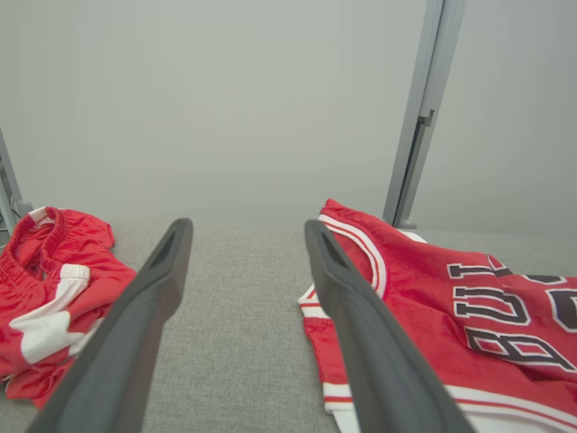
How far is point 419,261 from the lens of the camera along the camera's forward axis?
298 millimetres

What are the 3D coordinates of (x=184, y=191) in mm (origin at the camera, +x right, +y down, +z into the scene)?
(-263, -61, 714)

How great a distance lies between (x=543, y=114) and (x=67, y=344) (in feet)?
2.87

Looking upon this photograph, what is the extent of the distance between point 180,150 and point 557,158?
2.778ft

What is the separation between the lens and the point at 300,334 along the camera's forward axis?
24.9 centimetres

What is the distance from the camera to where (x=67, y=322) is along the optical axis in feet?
0.60

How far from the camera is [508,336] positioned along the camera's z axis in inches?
9.25

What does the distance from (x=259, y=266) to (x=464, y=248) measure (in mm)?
270

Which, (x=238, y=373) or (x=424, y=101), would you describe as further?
(x=424, y=101)

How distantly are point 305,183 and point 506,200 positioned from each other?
47.2cm

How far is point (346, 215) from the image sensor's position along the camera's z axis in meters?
0.36

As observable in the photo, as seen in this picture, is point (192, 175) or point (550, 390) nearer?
point (550, 390)

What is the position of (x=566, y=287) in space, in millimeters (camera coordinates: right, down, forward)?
(218, 56, 245)

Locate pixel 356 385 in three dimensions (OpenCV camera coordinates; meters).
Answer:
(0.015, 0.037, 0.067)

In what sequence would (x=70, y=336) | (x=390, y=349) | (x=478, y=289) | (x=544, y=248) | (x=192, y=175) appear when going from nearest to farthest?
(x=390, y=349) → (x=70, y=336) → (x=478, y=289) → (x=544, y=248) → (x=192, y=175)

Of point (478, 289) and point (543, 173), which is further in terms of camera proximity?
point (543, 173)

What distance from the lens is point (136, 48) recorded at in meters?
0.57

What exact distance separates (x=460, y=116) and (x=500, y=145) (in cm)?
11.8

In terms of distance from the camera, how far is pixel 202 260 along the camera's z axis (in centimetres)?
33.9

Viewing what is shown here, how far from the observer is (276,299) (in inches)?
11.20

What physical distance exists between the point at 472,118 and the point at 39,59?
949 millimetres

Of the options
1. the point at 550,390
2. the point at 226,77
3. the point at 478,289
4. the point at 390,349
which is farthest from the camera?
the point at 226,77

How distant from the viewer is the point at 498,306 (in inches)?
9.57
